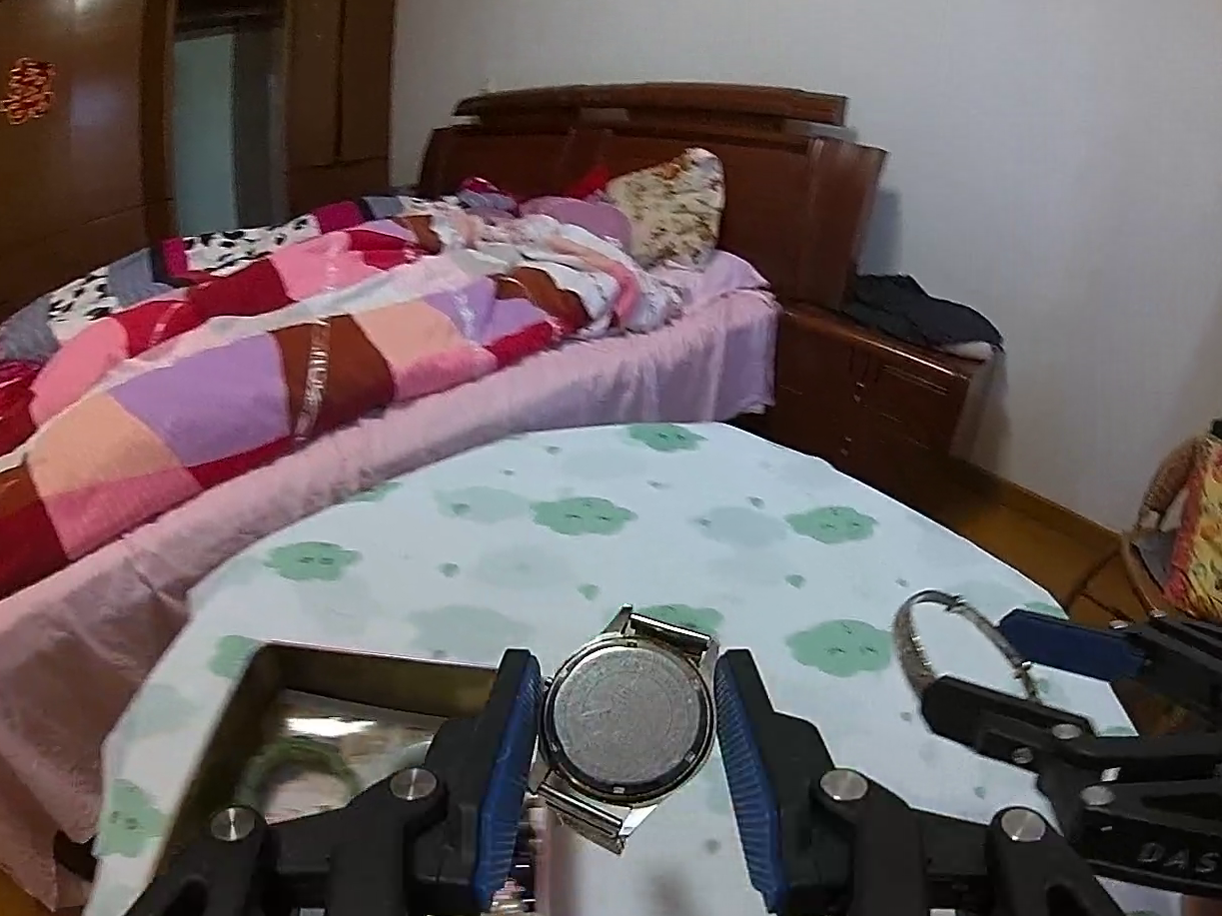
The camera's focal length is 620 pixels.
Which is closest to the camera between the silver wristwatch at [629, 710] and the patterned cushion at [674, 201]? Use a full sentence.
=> Of the silver wristwatch at [629, 710] and the patterned cushion at [674, 201], the shallower in depth is the silver wristwatch.
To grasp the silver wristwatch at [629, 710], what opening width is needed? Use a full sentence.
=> A grasp on the silver wristwatch at [629, 710] requires a jaw opening of about 3.4 centimetres.
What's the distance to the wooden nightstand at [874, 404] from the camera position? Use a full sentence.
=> In camera coordinates, the wooden nightstand at [874, 404] has a depth of 141.8 centimetres.
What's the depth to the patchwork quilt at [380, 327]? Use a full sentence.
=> Looking through the camera, the patchwork quilt at [380, 327] is about 92.2 centimetres away.
